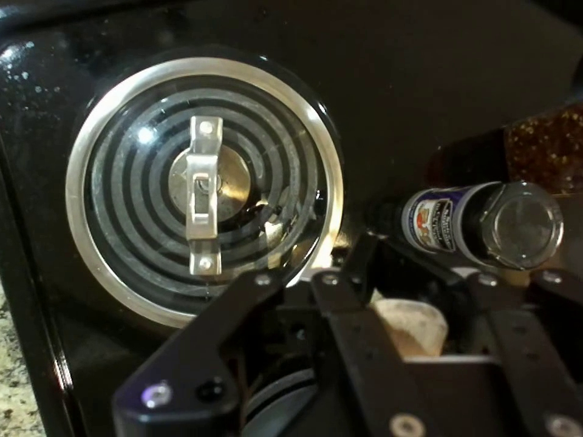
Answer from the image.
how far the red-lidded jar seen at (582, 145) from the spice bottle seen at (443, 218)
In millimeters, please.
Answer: It's about 91 millimeters.
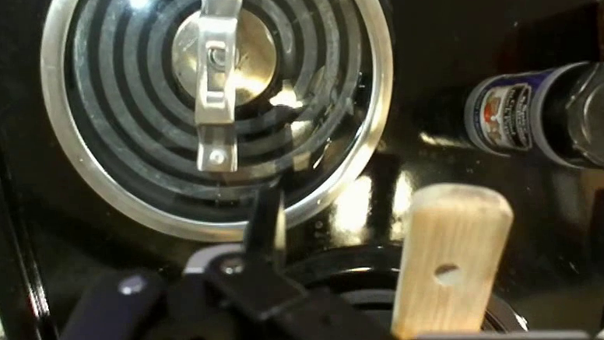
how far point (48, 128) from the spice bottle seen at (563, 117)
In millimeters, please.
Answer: It's about 253 millimeters.
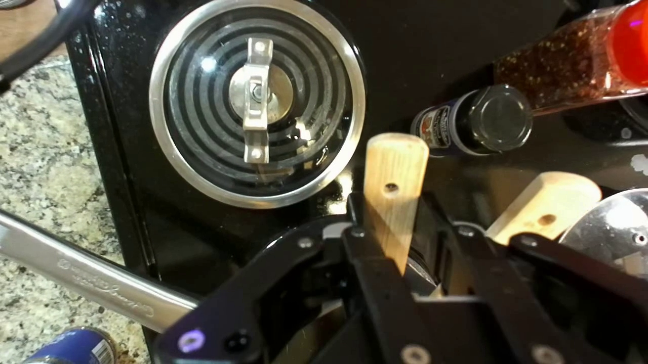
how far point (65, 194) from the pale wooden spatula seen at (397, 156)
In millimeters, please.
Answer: It's about 354 millimeters.
